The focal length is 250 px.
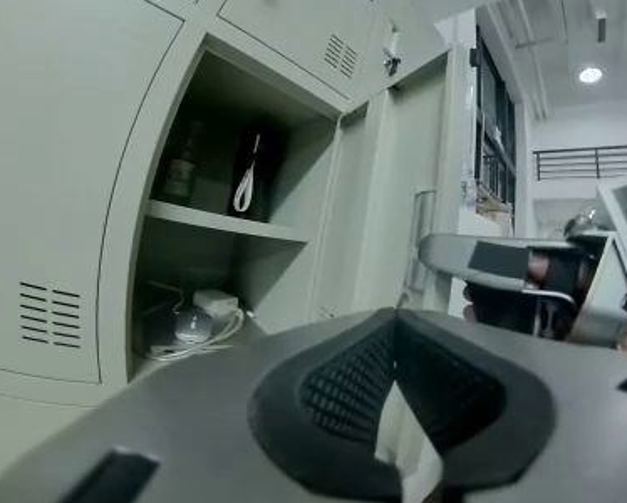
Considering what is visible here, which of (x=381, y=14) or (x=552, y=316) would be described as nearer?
(x=552, y=316)

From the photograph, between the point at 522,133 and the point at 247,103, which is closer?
the point at 247,103

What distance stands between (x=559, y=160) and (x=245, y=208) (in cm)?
648.0

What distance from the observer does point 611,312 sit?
0.073 metres

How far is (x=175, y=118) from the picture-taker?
1.801ft

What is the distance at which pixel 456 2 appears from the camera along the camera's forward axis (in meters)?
0.872

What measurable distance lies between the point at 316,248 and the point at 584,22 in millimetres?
5436

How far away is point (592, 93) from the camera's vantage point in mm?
2486

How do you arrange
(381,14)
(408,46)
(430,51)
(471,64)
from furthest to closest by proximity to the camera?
(471,64) → (430,51) → (408,46) → (381,14)

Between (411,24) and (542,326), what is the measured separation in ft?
2.373

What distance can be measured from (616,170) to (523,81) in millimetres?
2827

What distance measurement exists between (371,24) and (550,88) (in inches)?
246.94

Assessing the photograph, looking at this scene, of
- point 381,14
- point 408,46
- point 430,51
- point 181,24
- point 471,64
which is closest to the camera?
point 181,24

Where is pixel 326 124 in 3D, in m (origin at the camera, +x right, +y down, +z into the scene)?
(0.015, -0.237, 0.445)

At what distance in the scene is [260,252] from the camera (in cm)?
60.7

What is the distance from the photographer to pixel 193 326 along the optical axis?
416 millimetres

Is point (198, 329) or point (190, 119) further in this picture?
point (190, 119)

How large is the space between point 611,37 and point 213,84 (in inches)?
227.84

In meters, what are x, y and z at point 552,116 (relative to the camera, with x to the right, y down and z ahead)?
(5.394, -2.900, 3.534)

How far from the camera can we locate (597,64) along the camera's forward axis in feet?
6.125

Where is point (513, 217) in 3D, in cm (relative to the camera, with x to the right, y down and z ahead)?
(389.3, -49.8, 396.5)

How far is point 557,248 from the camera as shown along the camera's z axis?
107 millimetres

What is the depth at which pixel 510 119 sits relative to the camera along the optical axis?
3.597 metres
